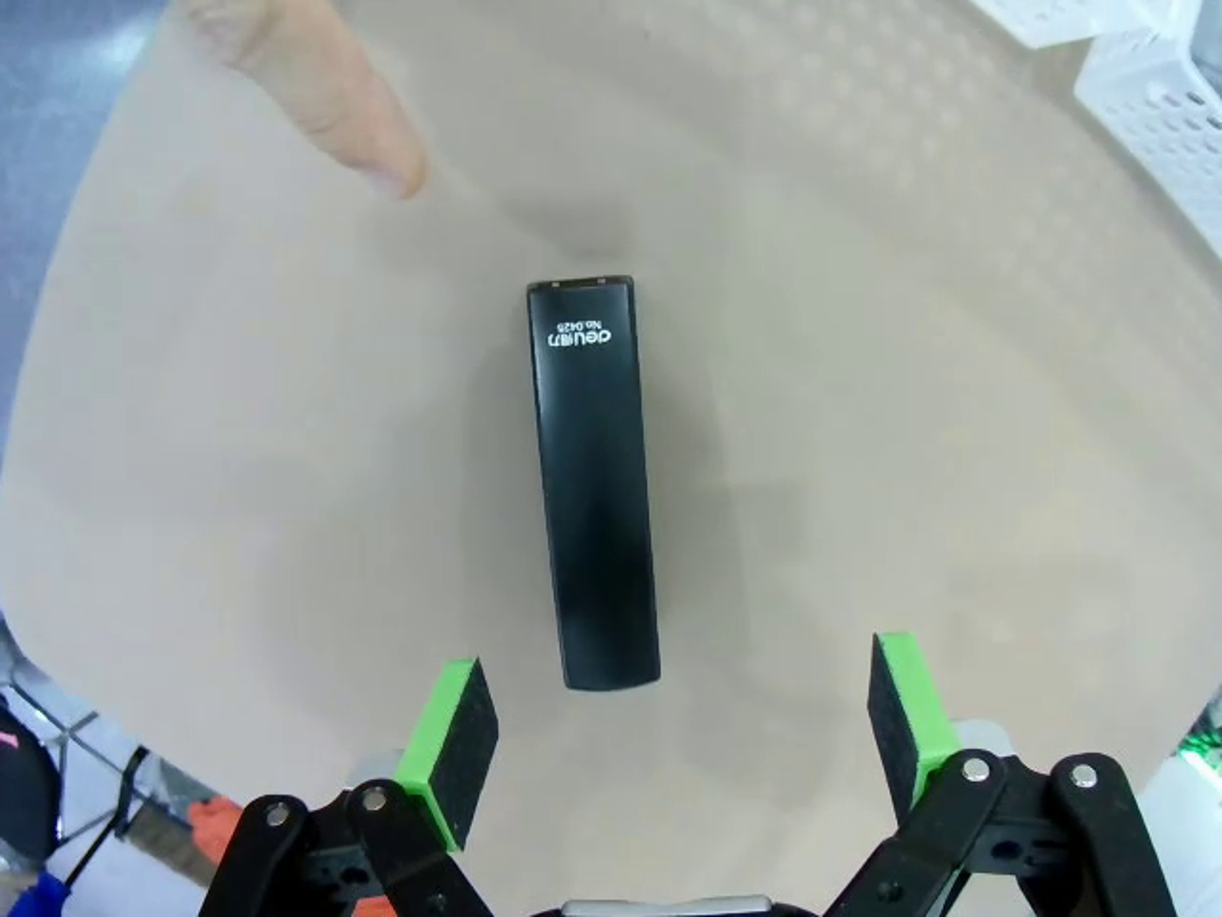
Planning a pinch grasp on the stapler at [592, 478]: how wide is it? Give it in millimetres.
27
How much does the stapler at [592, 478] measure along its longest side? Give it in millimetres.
112
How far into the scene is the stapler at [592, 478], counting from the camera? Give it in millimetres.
180
